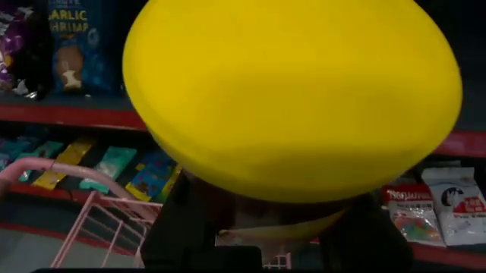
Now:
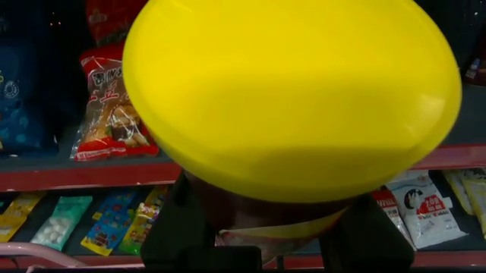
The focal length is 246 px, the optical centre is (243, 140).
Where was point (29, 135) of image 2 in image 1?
[103, 79]
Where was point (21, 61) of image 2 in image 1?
[104, 11]
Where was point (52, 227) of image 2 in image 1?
[101, 170]
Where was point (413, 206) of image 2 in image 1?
[450, 204]
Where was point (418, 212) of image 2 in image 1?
[454, 211]
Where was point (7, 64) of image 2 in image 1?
[93, 13]
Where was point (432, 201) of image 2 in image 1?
[473, 202]
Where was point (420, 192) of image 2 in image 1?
[460, 192]
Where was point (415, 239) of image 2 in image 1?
[447, 236]
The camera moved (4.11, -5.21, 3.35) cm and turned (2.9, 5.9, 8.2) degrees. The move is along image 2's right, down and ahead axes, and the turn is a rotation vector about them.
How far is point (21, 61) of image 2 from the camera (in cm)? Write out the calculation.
Match in image 1: (104, 11)
Lens distortion: small
Without the rotation = (104, 11) rotated by (-2.9, -5.9, -8.2) degrees = (55, 42)
Disparity in x = 55 - 21 = 34 px
Pixels from centre = 55 - 243 = -188 px
Depth = (focal length × move right - pixels from centre × move ahead) / disparity = (246 × 4.11 - (-188) × 3.35) / 34 = (1011.06 - (-629.8)) / 34 = 1640.86 / 34 = 48.3 cm
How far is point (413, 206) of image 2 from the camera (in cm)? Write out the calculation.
Match in image 1: (450, 204)
Lens distortion: small
Without the rotation = (450, 204) rotated by (-2.9, -5.9, -8.2) degrees = (419, 185)
Disparity in y = 185 - 206 = -21 px
Pixels from centre = 185 - 140 = 45 px
Depth = (focal length × move down - pixels from centre × move ahead) / disparity = (246 × (-5.21) - 45 × 3.35) / (-21) = (-1281.66 - 150.75) / (-21) = -1432.41 / (-21) = 68.2 cm
